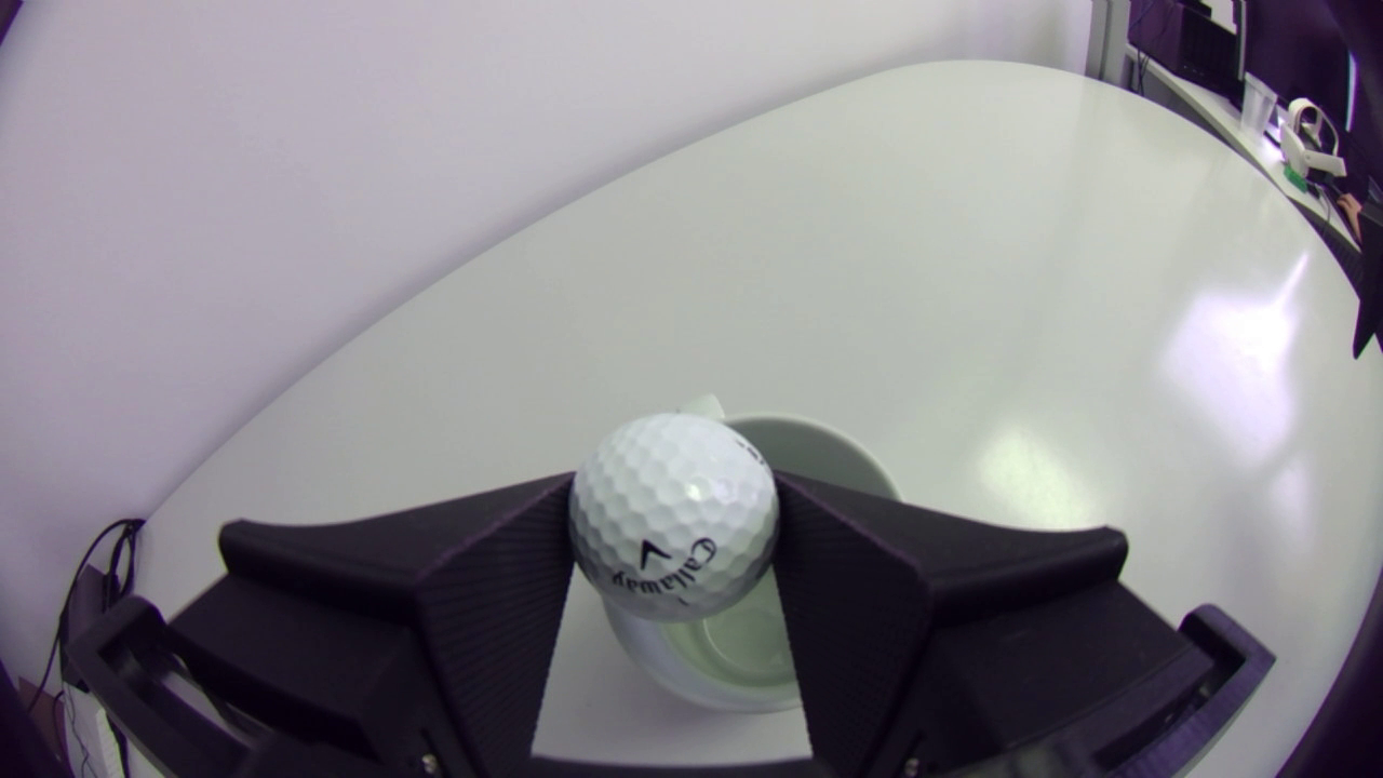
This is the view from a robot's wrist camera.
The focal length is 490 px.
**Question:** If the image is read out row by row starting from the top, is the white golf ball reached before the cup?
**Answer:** yes

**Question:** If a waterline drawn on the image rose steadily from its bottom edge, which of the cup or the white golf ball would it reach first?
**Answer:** the cup

